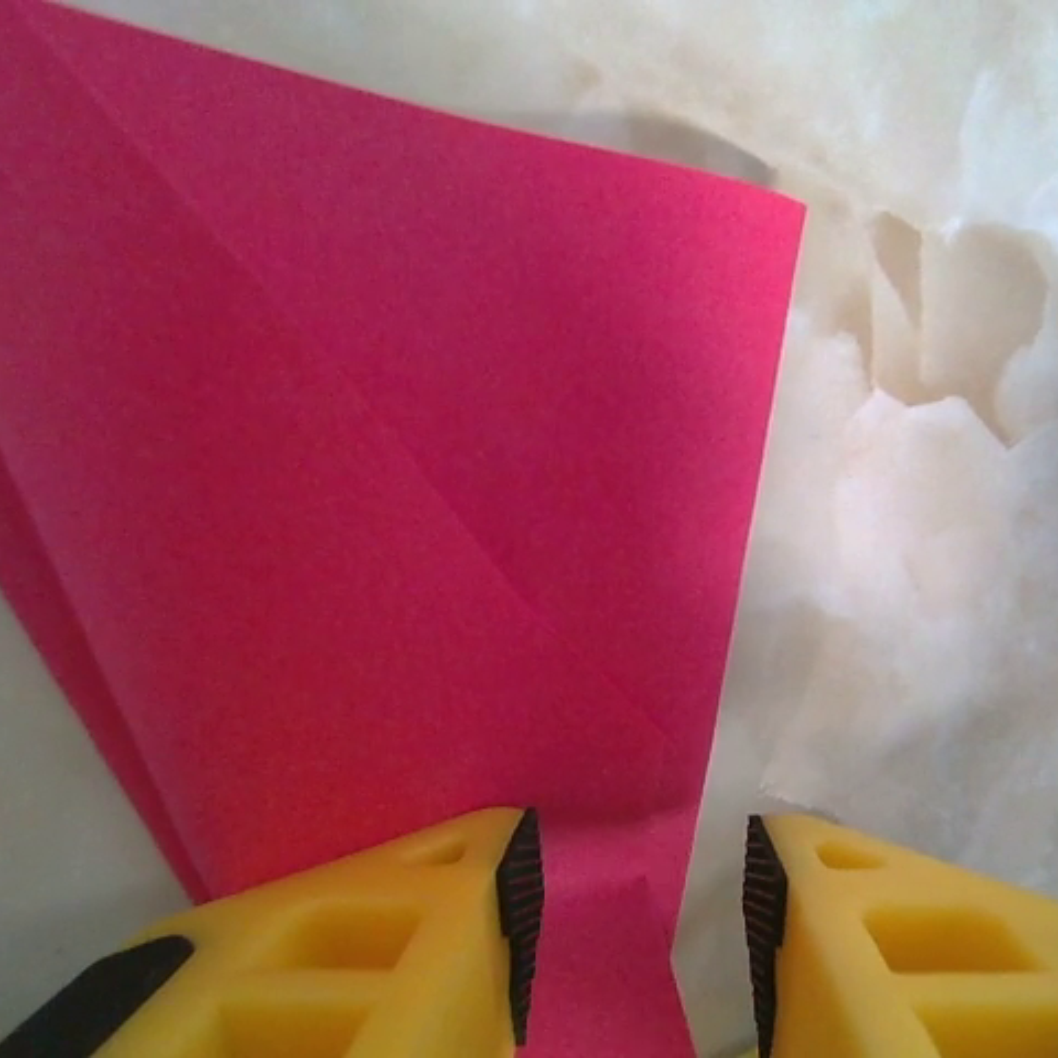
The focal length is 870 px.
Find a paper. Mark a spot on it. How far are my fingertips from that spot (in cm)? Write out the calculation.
Where the fingertips would meet: at (643, 853), depth ≈ 9.4 cm
Paper: at (358, 397), depth ≈ 6.9 cm
Forward = object depth − fingertip depth = 6.9 − 9.4 = -2.5 cm
Right of the fingertips ≈ -2.3 cm
Down from the fingertips ≈ -4.5 cm
Distance = √(forward² + right² + down²) = √((-2.5)² + (-2.3)² + (-4.5)²) = 5.6 cm
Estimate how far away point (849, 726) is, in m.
0.12
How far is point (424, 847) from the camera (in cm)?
8.0
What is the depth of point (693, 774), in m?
0.10
